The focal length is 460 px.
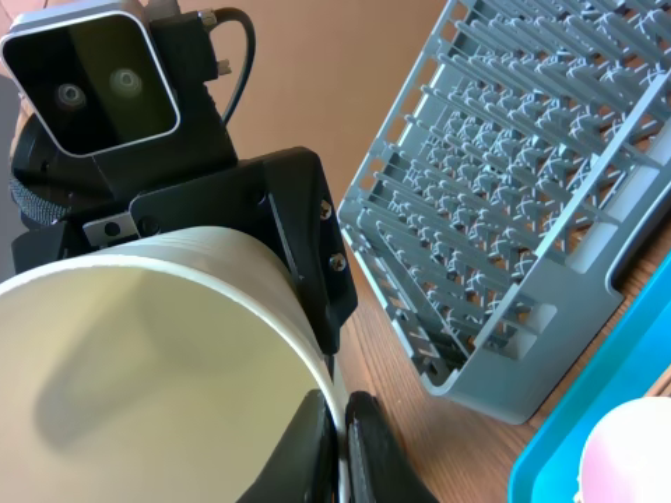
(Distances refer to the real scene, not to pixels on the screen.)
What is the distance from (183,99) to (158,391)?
0.326 feet

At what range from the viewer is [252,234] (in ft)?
0.563

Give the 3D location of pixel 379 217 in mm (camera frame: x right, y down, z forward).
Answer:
(67, -52, 690)

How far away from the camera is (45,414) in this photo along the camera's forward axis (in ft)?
0.333

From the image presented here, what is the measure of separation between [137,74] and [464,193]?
1.702 feet

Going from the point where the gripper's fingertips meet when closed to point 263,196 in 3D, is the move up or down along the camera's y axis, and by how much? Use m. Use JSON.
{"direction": "up", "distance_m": 0.055}

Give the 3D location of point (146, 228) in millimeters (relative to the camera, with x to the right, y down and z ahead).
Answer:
(-72, -9, 171)

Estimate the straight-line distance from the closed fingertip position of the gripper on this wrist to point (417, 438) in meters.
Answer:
0.526

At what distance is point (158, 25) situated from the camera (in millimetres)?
144

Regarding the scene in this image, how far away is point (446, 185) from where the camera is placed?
2.056 ft

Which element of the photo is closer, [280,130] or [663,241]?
[663,241]

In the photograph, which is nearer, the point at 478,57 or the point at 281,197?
the point at 281,197

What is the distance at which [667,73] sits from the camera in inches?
12.71

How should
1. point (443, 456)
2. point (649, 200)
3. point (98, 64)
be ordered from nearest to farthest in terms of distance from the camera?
1. point (98, 64)
2. point (649, 200)
3. point (443, 456)

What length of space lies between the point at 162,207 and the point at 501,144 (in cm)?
51.5

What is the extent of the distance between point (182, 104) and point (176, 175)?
2.8 cm

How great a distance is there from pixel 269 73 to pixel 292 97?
0.061m

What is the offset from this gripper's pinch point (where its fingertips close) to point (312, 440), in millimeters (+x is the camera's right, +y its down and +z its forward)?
(-4, -5, -24)

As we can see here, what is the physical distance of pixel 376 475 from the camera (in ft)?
0.197

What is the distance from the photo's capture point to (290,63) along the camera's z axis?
0.830 m

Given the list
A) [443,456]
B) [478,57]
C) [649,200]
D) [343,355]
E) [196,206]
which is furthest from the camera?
[343,355]

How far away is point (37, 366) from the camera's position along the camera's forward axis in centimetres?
9.8

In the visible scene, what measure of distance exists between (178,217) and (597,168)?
322 millimetres

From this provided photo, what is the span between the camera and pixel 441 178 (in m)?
0.655

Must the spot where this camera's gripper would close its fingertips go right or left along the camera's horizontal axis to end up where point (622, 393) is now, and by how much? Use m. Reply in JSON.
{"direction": "right", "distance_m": 0.237}

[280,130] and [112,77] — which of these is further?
[280,130]

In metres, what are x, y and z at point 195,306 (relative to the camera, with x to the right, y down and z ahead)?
(-0.037, 0.015, 0.121)
